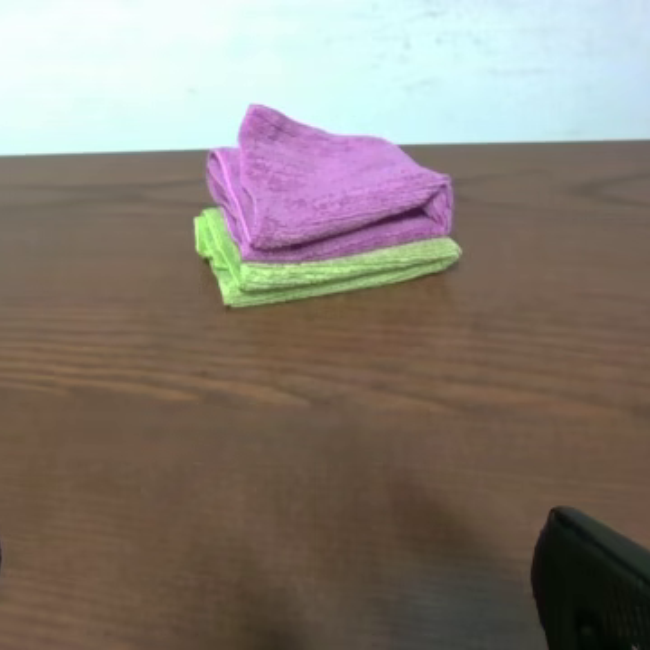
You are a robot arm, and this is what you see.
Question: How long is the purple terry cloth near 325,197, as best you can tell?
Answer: 158 mm.

